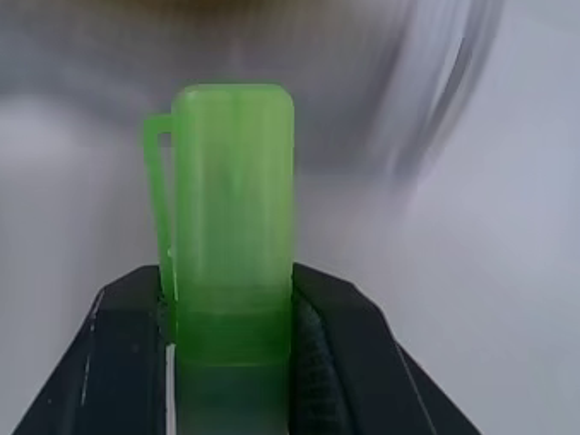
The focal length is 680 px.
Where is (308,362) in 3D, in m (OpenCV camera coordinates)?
(0.002, 0.017, 0.082)

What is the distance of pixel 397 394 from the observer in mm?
69

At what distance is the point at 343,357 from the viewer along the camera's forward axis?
74mm

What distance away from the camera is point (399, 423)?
0.065m

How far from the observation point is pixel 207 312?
85mm

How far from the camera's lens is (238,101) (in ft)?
0.280

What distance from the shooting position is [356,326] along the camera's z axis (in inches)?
3.17

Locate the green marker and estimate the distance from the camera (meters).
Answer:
(230, 213), 0.084 meters

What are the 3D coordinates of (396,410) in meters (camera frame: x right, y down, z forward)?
(0.010, 0.019, 0.067)

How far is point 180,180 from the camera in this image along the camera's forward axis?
86 millimetres

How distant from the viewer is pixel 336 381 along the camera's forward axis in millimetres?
70
